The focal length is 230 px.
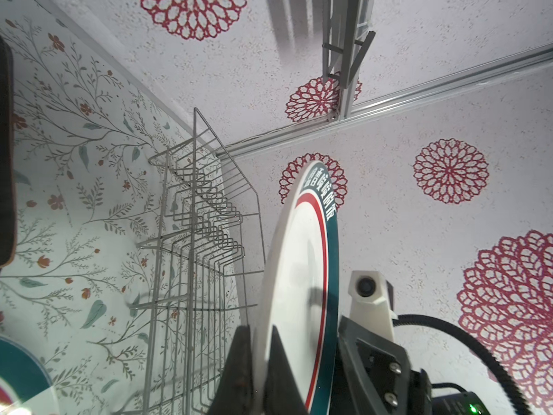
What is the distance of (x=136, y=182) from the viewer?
0.360 metres

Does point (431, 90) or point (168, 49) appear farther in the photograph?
point (431, 90)

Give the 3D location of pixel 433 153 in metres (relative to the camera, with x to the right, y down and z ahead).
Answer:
(0.433, -0.141, 0.687)

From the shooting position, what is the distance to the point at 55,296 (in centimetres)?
21.6

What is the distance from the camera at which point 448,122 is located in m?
0.692

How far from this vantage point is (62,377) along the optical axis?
0.209 m

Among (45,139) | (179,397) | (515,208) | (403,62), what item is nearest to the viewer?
(45,139)

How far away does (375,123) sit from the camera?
2.404 ft

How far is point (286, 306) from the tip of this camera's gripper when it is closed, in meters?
0.066

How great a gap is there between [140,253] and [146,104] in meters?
0.270

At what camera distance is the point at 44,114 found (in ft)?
0.780

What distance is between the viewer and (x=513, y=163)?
646 millimetres

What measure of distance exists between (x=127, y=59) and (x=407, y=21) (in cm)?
53.7

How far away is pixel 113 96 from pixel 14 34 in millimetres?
127

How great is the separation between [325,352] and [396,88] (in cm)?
69.4

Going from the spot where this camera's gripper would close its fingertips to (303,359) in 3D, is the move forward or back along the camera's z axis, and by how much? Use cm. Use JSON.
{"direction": "forward", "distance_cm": 8.8}

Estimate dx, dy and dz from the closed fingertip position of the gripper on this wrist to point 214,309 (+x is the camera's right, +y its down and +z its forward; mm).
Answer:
(-132, 162, 414)

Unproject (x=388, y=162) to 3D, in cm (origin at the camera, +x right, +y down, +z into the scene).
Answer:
(32.1, -12.5, 70.9)

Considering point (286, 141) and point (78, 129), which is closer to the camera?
point (78, 129)

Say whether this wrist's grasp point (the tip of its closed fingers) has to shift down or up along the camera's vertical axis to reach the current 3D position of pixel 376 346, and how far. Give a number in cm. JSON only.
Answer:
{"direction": "down", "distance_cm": 4.9}

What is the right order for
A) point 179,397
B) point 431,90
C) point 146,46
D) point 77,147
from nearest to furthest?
point 77,147
point 179,397
point 146,46
point 431,90

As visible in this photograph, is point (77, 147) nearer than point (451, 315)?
Yes

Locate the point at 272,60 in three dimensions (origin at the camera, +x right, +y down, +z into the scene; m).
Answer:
(-0.011, -0.294, 0.495)

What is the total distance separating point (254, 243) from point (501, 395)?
67.2 cm

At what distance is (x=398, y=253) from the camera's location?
667 millimetres

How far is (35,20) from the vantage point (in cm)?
24.7

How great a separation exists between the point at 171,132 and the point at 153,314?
0.347m
